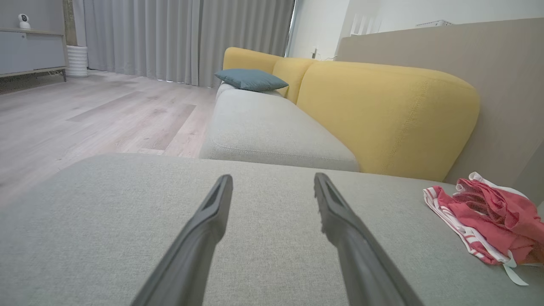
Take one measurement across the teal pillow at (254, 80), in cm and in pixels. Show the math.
Real span ~ 54.1 cm
Endpoints: (220, 79), (283, 81)
Span in pixels = sqrt((283 - 220)**2 + (81 - 79)**2) = 63 px
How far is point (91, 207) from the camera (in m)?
0.27
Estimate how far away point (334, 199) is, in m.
0.08
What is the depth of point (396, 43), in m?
1.11
